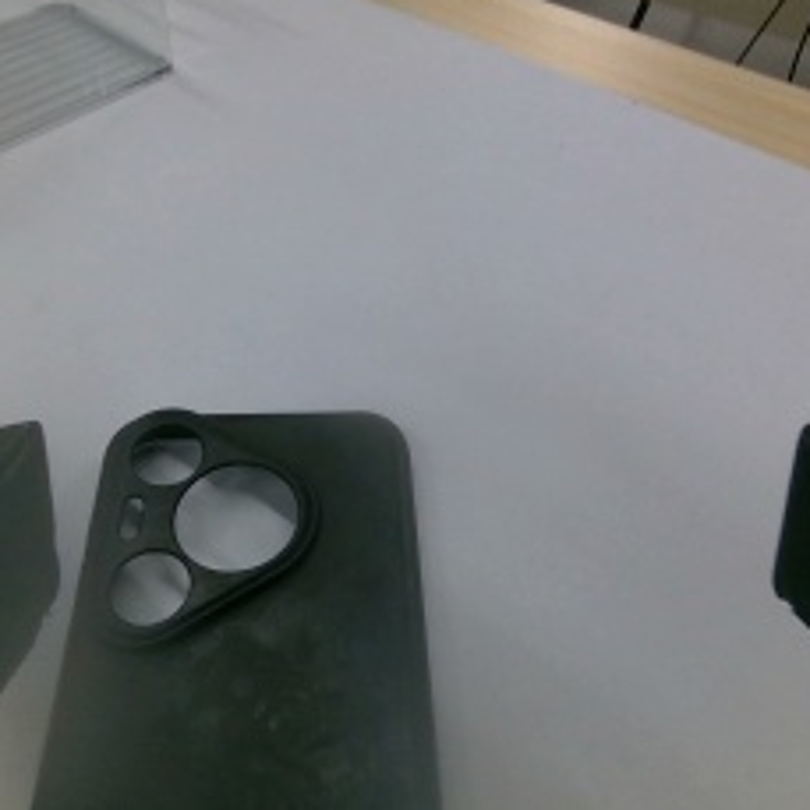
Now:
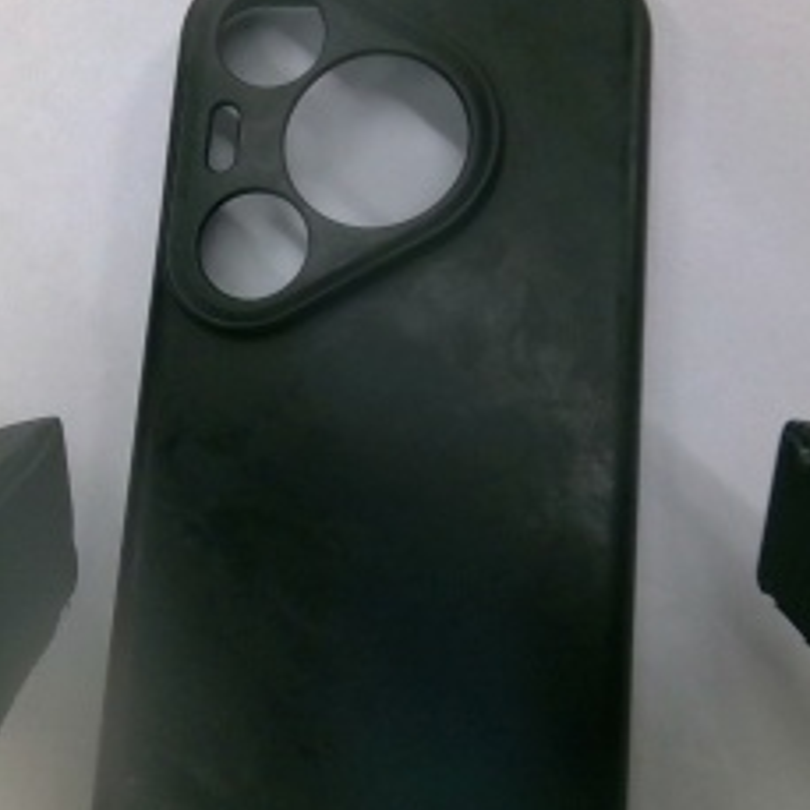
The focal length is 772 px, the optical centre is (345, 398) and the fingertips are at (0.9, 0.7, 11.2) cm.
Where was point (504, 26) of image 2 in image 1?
[316, 447]
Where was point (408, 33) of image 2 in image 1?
[256, 452]
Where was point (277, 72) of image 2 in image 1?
[169, 477]
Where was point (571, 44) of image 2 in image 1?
[358, 455]
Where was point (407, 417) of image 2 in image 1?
[261, 705]
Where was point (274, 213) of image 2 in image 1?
[163, 572]
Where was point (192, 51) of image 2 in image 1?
[113, 461]
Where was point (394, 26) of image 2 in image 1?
[246, 448]
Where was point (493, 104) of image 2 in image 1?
[312, 491]
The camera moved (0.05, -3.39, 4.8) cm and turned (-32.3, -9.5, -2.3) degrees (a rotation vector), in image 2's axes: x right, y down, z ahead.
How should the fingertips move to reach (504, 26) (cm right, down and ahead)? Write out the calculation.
Match in image 1: (316, 447)
Lens distortion: small
With the camera's turn undone = (316, 447) rotated by (32.3, 9.5, 2.3) degrees = (461, -25)
Shift in y = -25 - 26 = -51 px
Pixels from centre = -25 - 398 = -423 px
Depth = (focal length * move down - pixels from centre * move ahead) / shift = (772 * (-3.39) - (-423) * 4.8) / (-51) = (-2617.08 - (-2030.4)) / (-51) = -586.68 / (-51) = 11.5 cm
Right of the camera = (x - centre x) * depth / focal length = (504 - 345) * 11.5 / 772 = 2.4 cm
Down from the camera = (y - centre y) * depth / focal length = (26 - 398) * 11.5 / 772 = -5.5 cm
Offset = (right, down, depth) - fingertips = (2.4, -5.5, 11.5) - (0.9, 0.7, 11.2) = (1.5, -6.2, 0.3) cm
Between the fingers? no
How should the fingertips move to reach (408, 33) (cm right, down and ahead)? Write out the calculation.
Match in image 1: (256, 452)
Lens distortion: small
With the camera's turn undone = (256, 452) rotated by (32.3, 9.5, 2.3) degrees = (392, -19)
Shift in y = -19 - 33 = -52 px
Pixels from centre = -19 - 398 = -417 px
Depth = (focal length * move down - pixels from centre * move ahead) / shift = (772 * (-3.39) - (-417) * 4.8) / (-52) = (-2617.08 - (-2001.6)) / (-52) = -615.48 / (-52) = 11.8 cm
Right of the camera = (x - centre x) * depth / focal length = (408 - 345) * 11.8 / 772 = 1.0 cm
Down from the camera = (y - centre y) * depth / focal length = (33 - 398) * 11.8 / 772 = -5.6 cm
Offset = (right, down, depth) - fingertips = (1.0, -5.6, 11.8) - (0.9, 0.7, 11.2) = (0.1, -6.3, 0.6) cm
Between the fingers? no
